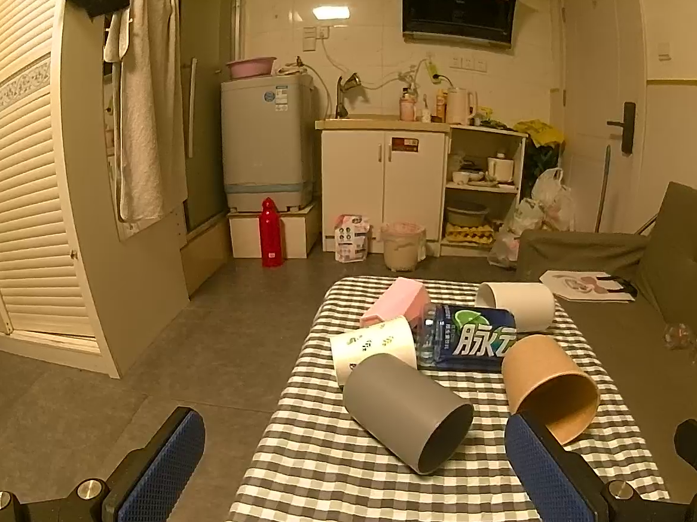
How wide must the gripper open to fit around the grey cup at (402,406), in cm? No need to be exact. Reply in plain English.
The real-world width of the grey cup at (402,406) is close to 7 cm.

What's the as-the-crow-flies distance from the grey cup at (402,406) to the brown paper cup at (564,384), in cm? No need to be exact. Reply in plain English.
A string stretched from the grey cup at (402,406) to the brown paper cup at (564,384) would measure 19 cm.

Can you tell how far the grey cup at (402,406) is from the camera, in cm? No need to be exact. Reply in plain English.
From the viewpoint of this photo, the grey cup at (402,406) is 28 cm away.

